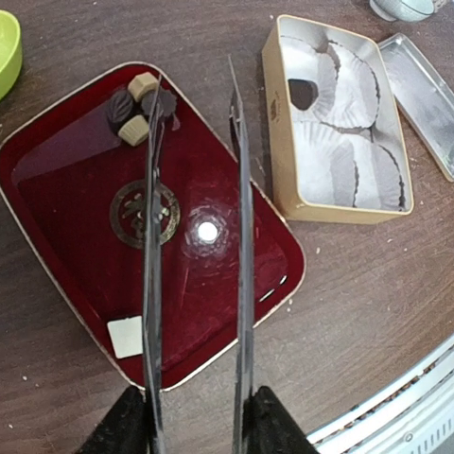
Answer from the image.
Treating the picture as a map oriented with north at the top, which is further south: the gold emblem or the small tan block near [134, 131]? -> the gold emblem
If the gold emblem were slid sideways to the nearer side edge of the photo, which edge would it reach, right or left? -> left
